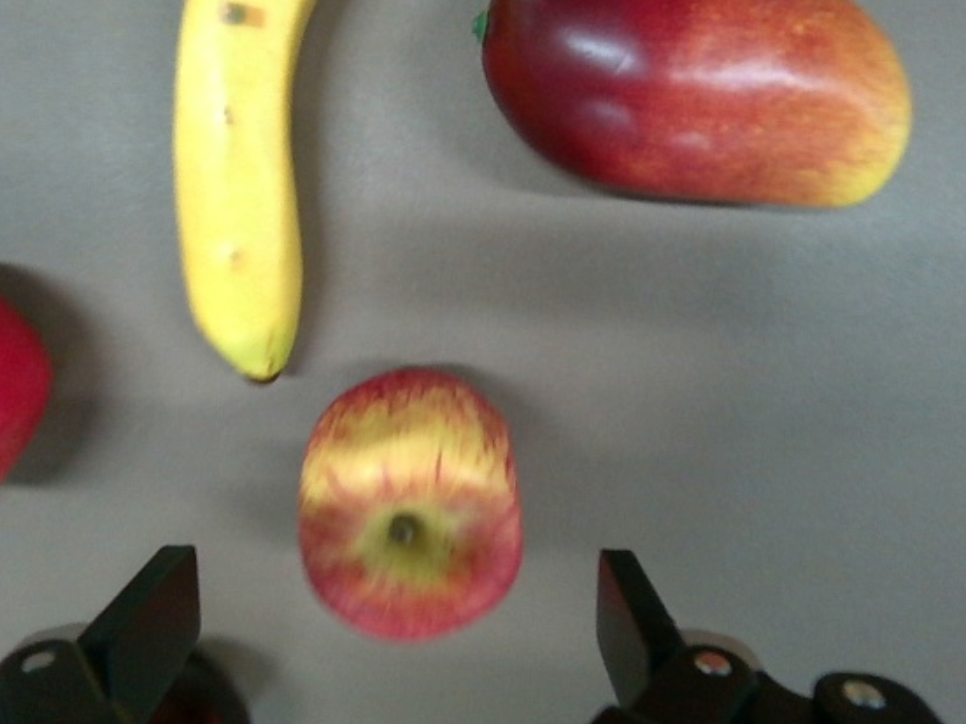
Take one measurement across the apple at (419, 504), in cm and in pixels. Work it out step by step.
True span ~ 5.9 cm
Edge pixels: (298, 504), (519, 504)
Apparent span = 519 - 298 = 221 px
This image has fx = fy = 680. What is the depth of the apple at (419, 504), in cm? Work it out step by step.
Distance = focal length * true span / apparent span = 680 * 5.9 / 221 = 18.2 cm
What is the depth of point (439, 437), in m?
0.18
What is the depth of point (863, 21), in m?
0.17
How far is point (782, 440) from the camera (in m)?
0.24
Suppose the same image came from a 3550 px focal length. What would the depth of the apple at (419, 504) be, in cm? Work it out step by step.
Distance = focal length * true span / apparent span = 3550 * 5.9 / 221 = 94.8 cm
